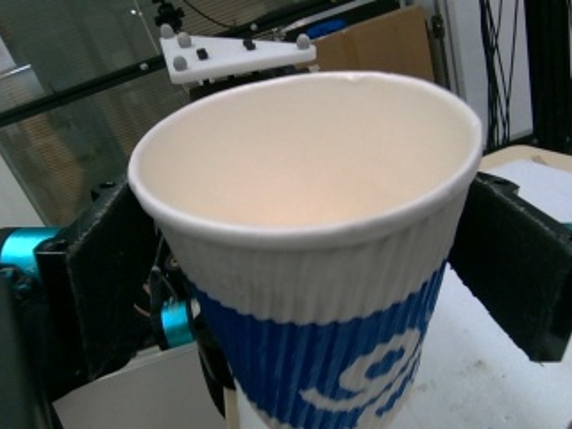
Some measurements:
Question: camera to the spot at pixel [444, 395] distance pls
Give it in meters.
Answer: It's roughly 0.310 m from the lens.

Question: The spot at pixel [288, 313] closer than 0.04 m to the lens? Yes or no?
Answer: No

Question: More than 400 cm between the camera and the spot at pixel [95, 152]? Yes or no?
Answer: No

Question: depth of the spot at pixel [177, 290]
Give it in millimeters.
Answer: Depth: 142 mm.

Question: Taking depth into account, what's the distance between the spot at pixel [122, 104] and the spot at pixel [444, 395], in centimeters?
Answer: Somewhere around 234.1 cm.

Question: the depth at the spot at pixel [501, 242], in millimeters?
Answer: Close to 91 mm.

